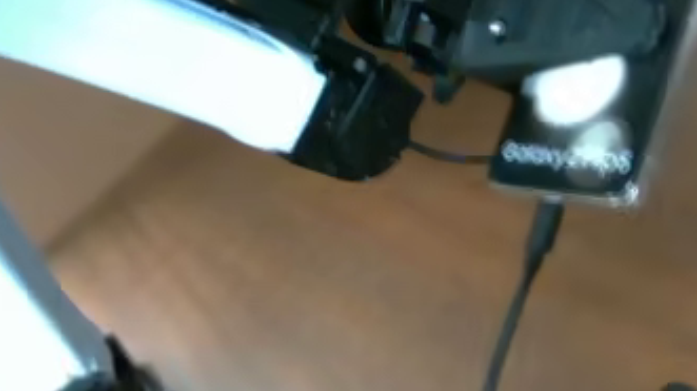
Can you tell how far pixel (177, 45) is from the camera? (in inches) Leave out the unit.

12.7

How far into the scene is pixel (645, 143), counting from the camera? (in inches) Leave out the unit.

8.7

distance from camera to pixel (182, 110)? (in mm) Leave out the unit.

339

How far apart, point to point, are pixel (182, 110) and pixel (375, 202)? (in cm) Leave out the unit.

36.4

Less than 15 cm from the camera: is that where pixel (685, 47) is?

Nope.

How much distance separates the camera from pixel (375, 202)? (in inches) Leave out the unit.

26.9

